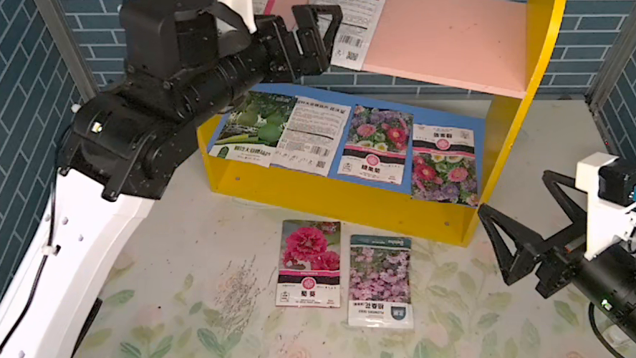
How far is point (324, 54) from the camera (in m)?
0.51
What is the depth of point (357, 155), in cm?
94.2
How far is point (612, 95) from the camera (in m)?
1.24
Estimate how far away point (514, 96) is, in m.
0.69
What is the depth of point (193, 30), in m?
0.40
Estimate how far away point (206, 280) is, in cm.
94.2
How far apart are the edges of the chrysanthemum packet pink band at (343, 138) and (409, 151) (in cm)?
12.3
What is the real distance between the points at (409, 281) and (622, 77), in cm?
69.6
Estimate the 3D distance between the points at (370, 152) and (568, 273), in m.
0.49
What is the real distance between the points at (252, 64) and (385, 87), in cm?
80.9
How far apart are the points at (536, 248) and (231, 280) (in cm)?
61.3
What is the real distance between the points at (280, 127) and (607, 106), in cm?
80.1
